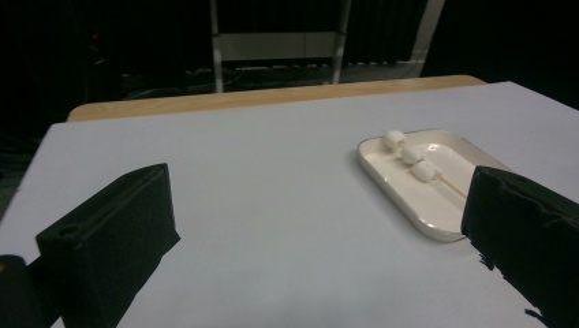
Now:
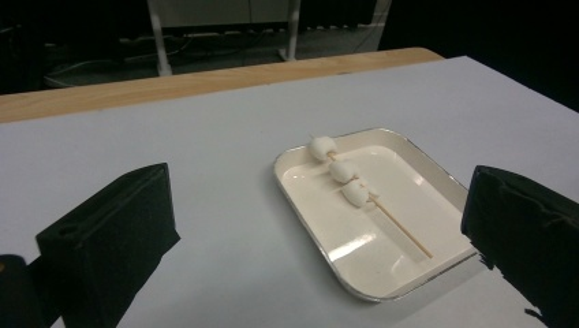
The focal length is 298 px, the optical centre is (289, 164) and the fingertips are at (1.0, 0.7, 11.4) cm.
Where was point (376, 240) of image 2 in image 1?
[442, 204]
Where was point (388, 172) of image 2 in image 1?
[447, 161]
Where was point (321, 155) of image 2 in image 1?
[394, 143]
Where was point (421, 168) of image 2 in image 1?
[474, 160]
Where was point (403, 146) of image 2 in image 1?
[458, 143]
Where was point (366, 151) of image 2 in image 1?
[426, 147]
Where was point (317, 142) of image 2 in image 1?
[390, 134]
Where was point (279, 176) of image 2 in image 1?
[363, 156]
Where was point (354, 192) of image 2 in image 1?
[422, 170]
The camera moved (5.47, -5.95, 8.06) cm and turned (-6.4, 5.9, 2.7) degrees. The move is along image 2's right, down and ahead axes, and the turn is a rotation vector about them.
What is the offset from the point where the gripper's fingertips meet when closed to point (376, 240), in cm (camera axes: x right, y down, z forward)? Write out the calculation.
In image 1: (442, 204)
Lens distortion: small
Corrected for the turn = (442, 204) rotated by (6.4, -5.9, -2.7) degrees = (405, 163)
Disparity in y = 163 − 240 = -77 px
Pixels from centre = 163 − 164 = -1 px
Depth = (focal length × move down − pixels from centre × move ahead) ÷ disparity = (298 × (-5.95) − (-1) × 8.06) ÷ (-77) = (-1773.1 − (-8.06)) ÷ (-77) = -1765.04 ÷ (-77) = 22.9 cm
Right of the camera = (x − centre x) × depth ÷ focal length = (376 − 289) × 22.9 ÷ 298 = 6.7 cm
Down from the camera = (y − centre y) × depth ÷ focal length = (240 − 164) × 22.9 ÷ 298 = 5.8 cm
From the fingertips = (right, down, depth) − fingertips = (6.7, 5.8, 22.9) − (1.0, 0.7, 11.4) = (5.7, 5.1, 11.5) cm
Is that point where the fingertips would close? no
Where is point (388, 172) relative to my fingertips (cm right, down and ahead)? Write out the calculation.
In image 1: (447, 161)
Lens distortion: small
Corrected for the turn = (447, 161) rotated by (6.4, -5.9, -2.7) degrees = (410, 122)
Disparity in y = 122 − 172 = -50 px
Pixels from centre = 122 − 164 = -42 px
Depth = (focal length × move down − pixels from centre × move ahead) ÷ disparity = (298 × (-5.95) − (-42) × 8.06) ÷ (-50) = (-1773.1 − (-338.52)) ÷ (-50) = -1434.58 ÷ (-50) = 28.7 cm
Right of the camera = (x − centre x) × depth ÷ focal length = (388 − 289) × 28.7 ÷ 298 = 9.5 cm
Down from the camera = (y − centre y) × depth ÷ focal length = (172 − 164) × 28.7 ÷ 298 = 0.8 cm
From the fingertips = (right, down, depth) − fingertips = (9.5, 0.8, 28.7) − (1.0, 0.7, 11.4) = (8.5, 0.1, 17.3) cm
Is that point where the fingertips would close? no
